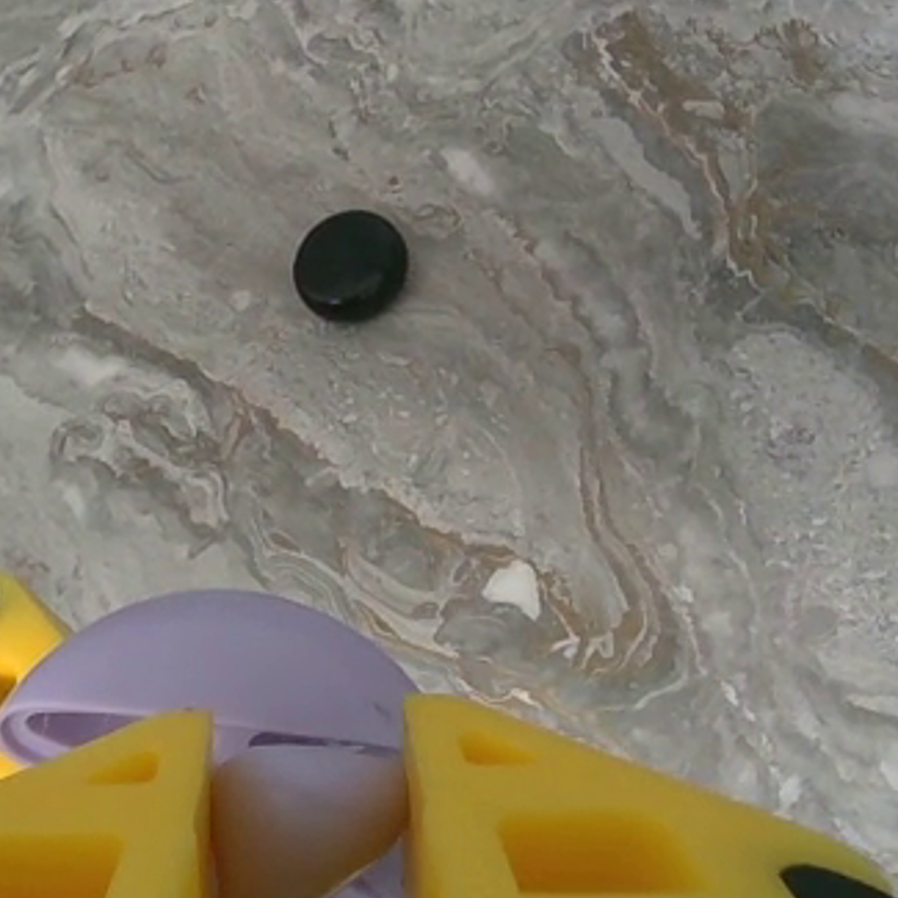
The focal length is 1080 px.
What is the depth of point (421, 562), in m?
0.402
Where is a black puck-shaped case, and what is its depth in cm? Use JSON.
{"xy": [352, 263], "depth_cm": 44.5}
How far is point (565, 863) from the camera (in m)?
0.072
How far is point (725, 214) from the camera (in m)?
0.407
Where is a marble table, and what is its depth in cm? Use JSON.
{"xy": [791, 100], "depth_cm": 41.4}
